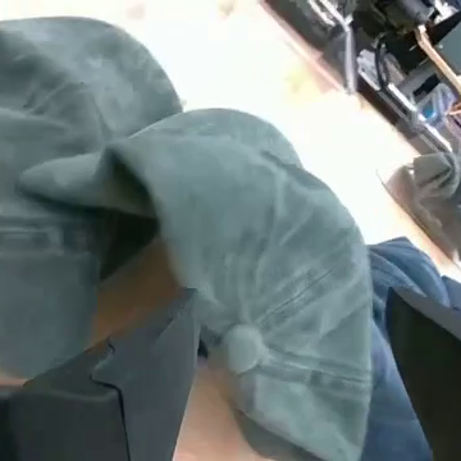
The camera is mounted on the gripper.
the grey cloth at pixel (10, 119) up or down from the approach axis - up
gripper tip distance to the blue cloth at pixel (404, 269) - 237 millimetres
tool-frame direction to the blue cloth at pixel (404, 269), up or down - down
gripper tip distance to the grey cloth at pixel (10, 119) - 131 millimetres
